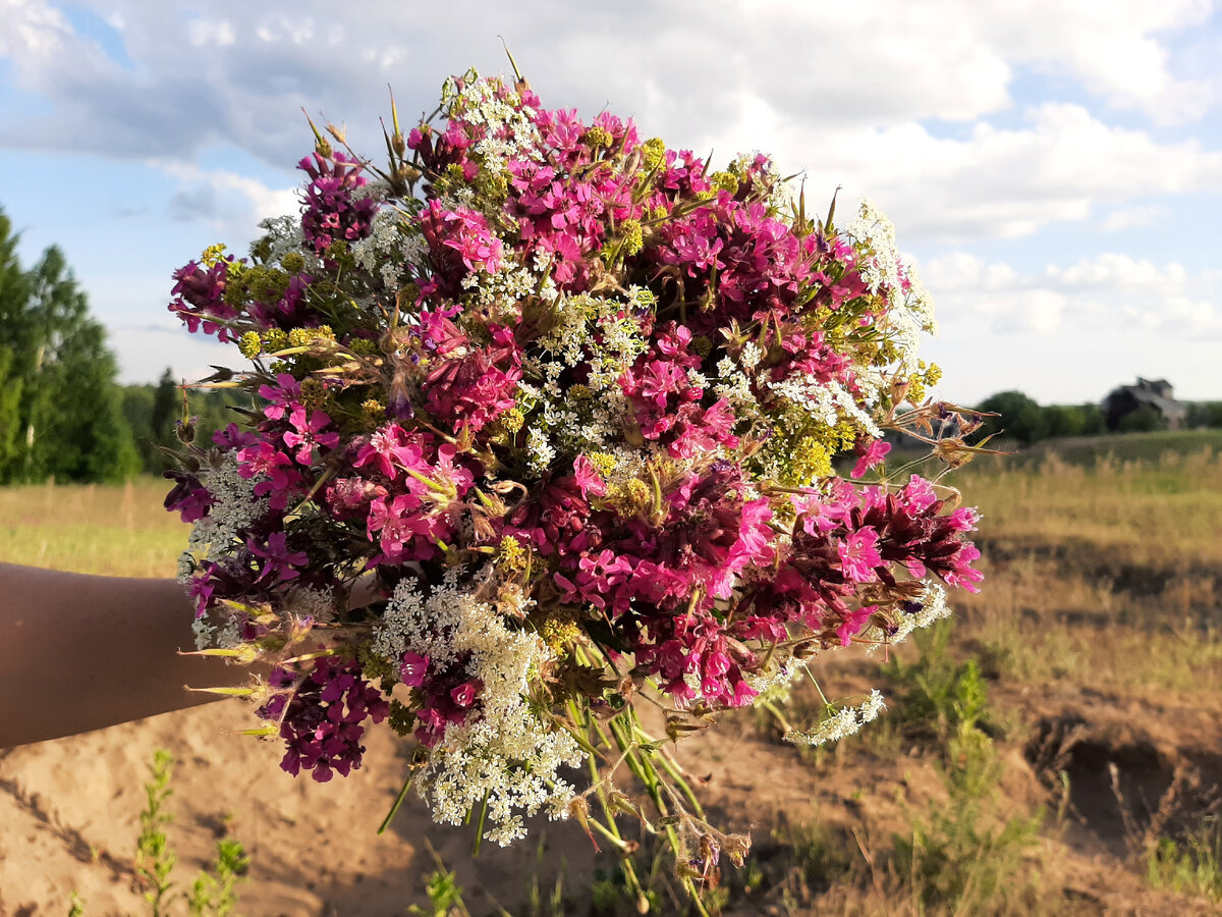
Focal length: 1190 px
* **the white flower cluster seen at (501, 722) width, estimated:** 3 inches
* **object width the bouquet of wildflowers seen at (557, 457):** 13 inches
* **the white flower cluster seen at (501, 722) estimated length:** 4 inches
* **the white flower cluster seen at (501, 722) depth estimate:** 18 inches
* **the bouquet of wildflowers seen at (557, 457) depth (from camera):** 18 inches
